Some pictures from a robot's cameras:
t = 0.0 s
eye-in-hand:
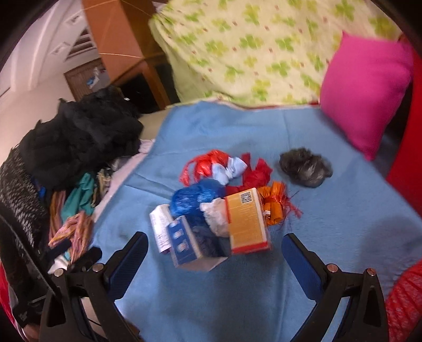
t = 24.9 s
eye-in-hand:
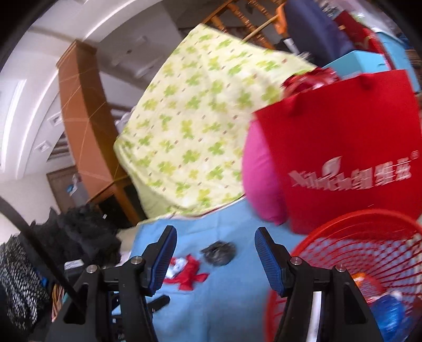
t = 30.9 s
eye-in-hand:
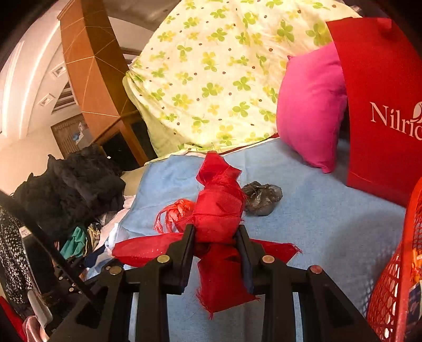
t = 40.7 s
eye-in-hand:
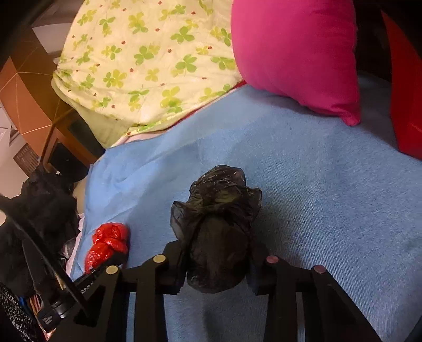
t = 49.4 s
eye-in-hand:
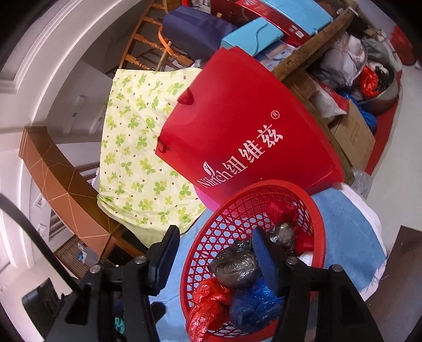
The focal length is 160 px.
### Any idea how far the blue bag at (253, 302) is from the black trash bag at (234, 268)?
5.2 cm

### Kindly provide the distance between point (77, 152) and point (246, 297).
382.5 cm

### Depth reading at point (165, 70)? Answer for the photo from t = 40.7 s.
54.8 cm

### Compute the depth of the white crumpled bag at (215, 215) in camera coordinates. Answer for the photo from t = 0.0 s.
22.6 cm

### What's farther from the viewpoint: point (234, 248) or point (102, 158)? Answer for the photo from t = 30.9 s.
Point (102, 158)

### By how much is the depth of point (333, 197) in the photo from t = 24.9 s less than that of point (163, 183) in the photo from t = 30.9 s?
44.7 cm

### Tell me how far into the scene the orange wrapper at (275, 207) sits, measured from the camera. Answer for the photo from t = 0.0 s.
21.8 cm

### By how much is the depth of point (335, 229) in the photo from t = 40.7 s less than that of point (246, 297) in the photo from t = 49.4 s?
5.5 cm

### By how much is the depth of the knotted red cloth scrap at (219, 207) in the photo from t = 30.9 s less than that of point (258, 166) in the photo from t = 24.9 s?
38.3 cm

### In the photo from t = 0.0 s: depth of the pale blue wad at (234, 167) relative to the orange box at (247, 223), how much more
14.0 cm

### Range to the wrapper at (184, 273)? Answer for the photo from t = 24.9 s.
38.6 cm

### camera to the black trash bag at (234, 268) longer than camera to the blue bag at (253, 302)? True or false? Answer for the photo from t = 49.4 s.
True

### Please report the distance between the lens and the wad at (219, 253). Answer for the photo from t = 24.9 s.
39.3 cm

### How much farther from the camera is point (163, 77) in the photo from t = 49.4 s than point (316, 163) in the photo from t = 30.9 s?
46.0 cm

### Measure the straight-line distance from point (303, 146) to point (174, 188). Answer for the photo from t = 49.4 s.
108.5 cm

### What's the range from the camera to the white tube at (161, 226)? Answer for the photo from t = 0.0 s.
27.7 cm

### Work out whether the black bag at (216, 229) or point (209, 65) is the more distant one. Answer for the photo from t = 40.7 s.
Point (209, 65)

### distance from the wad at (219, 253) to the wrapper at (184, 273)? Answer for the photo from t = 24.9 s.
11.3 cm

